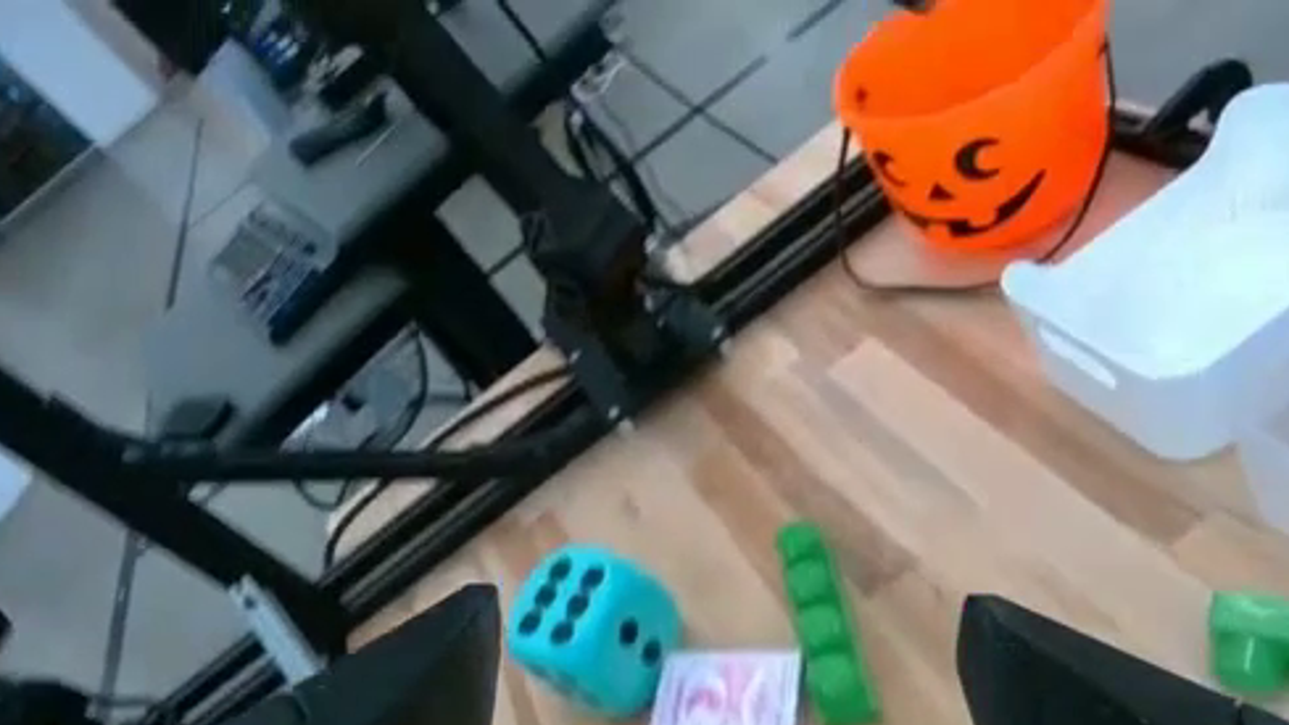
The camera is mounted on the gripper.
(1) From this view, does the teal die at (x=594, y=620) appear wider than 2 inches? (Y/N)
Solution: Y.
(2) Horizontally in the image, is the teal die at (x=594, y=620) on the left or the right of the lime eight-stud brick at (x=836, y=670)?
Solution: left
